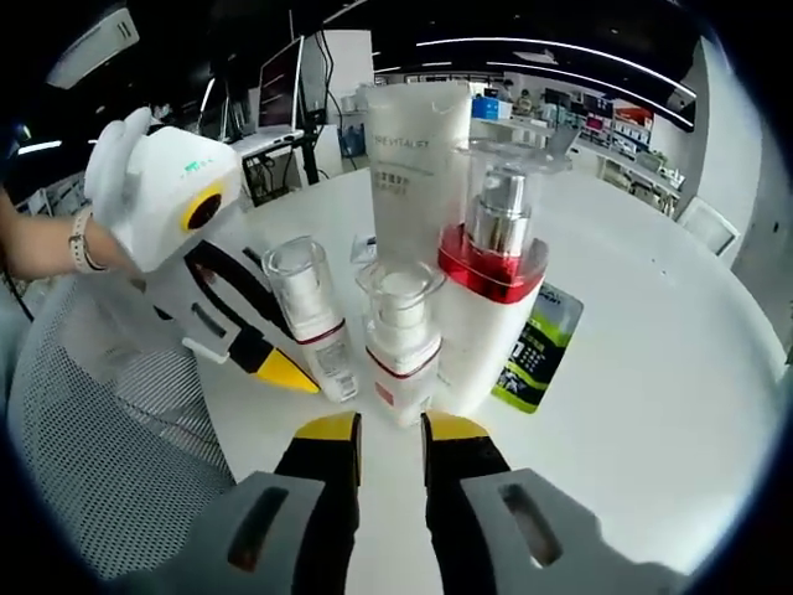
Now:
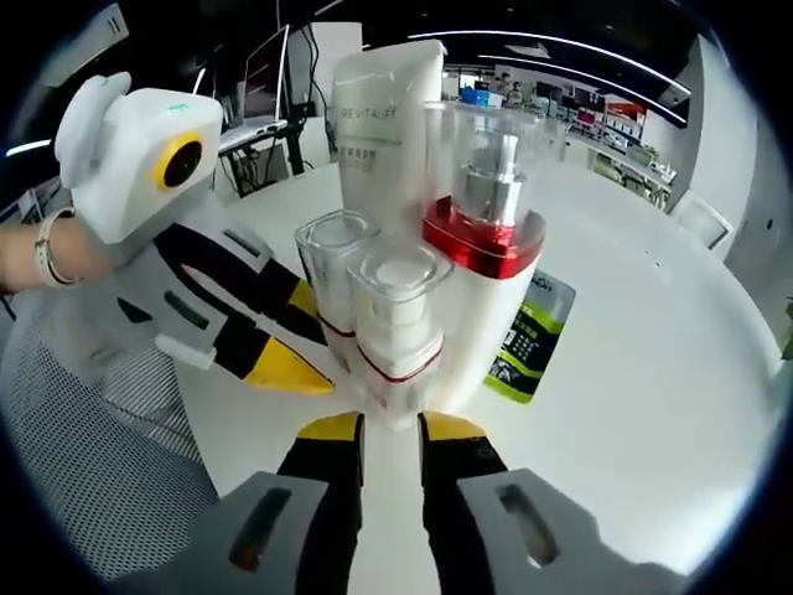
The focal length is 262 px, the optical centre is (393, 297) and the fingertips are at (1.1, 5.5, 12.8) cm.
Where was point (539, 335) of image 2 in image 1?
[546, 348]
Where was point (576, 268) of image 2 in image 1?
[583, 281]
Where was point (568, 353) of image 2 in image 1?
[574, 364]
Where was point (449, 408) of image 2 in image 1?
[455, 411]
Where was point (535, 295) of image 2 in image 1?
[544, 308]
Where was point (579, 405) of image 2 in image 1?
[582, 414]
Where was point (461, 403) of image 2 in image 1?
[469, 410]
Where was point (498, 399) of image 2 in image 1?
[505, 409]
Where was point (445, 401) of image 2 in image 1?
[452, 406]
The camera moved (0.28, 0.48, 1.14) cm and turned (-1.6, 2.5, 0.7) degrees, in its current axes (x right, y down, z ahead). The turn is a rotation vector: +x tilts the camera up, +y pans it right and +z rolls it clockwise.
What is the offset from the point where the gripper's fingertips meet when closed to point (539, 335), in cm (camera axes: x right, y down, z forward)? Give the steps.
In image 1: (546, 348)
Lens distortion: too large to triangulate
Estimated depth ~ 19.3 cm
Right of the camera ~ 12.2 cm
Down from the camera ~ 3.2 cm
Offset = (right, down, depth) - fingertips = (12.2, 3.2, 19.3) - (1.1, 5.5, 12.8) = (11.1, -2.3, 6.5) cm
Between the fingers? no
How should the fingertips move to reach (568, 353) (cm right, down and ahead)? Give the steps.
In image 1: (574, 364)
Lens distortion: too large to triangulate
Estimated depth ~ 18.1 cm
Right of the camera ~ 14.7 cm
Down from the camera ~ 4.8 cm
Offset = (right, down, depth) - fingertips = (14.7, 4.8, 18.1) - (1.1, 5.5, 12.8) = (13.6, -0.7, 5.3) cm
Between the fingers? no
